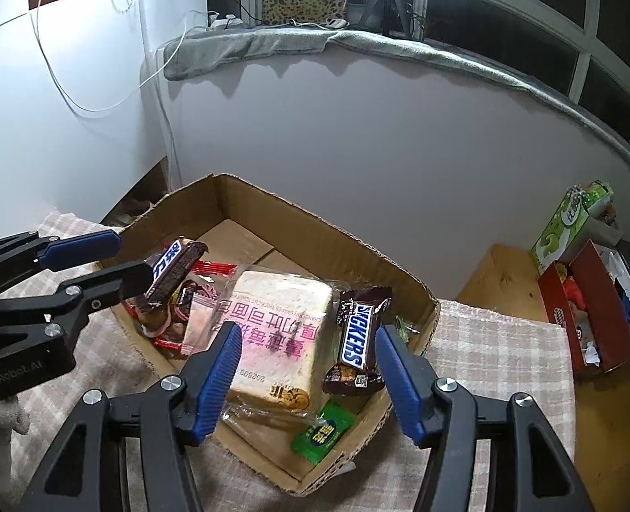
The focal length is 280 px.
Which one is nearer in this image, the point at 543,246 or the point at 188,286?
the point at 188,286

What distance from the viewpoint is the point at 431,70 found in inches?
16.73

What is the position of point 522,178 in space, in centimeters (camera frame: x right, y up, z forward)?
(50.1, 18.6, 52.2)

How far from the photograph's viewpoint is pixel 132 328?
0.581 ft

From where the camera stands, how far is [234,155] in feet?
2.19

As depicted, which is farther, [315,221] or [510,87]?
[510,87]

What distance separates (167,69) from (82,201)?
362 mm

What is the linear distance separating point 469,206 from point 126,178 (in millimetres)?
859

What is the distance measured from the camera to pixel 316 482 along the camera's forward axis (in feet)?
0.36

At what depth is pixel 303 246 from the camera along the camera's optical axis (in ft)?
0.86

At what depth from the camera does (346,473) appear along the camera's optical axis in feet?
0.52

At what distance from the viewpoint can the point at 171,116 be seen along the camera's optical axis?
605mm

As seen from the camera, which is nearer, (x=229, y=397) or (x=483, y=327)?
(x=229, y=397)

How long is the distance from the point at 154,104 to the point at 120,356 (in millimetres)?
664

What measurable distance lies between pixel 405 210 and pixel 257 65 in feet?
1.61

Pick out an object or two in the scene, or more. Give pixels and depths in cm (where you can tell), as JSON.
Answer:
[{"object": "green packet", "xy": [323, 432], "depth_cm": 16.9}, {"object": "red box", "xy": [596, 307]}, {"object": "green carton", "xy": [565, 229]}, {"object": "bread loaf", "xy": [277, 334], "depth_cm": 19.0}, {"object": "checked cloth", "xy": [487, 348], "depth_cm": 22.5}]

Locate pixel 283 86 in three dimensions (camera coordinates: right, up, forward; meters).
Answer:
(-0.064, 0.359, 0.518)

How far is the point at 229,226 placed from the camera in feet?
1.01
